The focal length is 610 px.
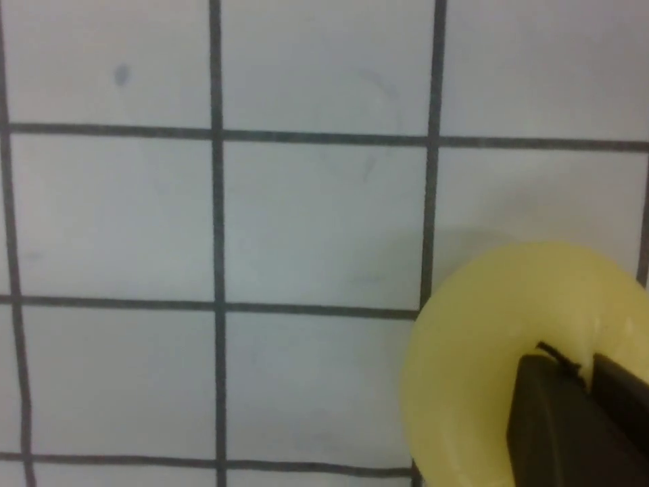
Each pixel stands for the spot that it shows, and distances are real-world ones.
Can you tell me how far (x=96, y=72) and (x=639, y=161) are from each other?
12.2cm

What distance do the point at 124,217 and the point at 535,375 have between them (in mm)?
95

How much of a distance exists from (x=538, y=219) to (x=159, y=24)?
0.309ft

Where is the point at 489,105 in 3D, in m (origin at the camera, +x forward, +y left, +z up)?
(0.135, -0.036, 0.030)

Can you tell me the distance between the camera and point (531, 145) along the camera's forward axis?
13.5 centimetres

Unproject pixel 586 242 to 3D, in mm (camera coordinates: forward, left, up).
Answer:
(138, -59, 0)

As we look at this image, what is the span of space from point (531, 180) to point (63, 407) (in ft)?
0.404

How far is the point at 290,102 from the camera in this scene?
13.6 cm

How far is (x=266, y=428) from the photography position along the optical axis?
0.149 metres

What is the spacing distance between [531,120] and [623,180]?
25mm

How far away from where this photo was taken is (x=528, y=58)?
0.133 meters

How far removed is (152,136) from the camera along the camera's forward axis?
0.138 meters

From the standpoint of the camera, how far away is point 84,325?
146 mm

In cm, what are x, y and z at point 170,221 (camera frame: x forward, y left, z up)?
(14.1, 3.6, 0.5)

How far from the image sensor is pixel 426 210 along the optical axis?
0.455 feet

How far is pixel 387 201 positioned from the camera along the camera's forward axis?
13.9cm

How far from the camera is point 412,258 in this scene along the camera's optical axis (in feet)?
0.461

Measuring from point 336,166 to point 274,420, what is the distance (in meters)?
0.063
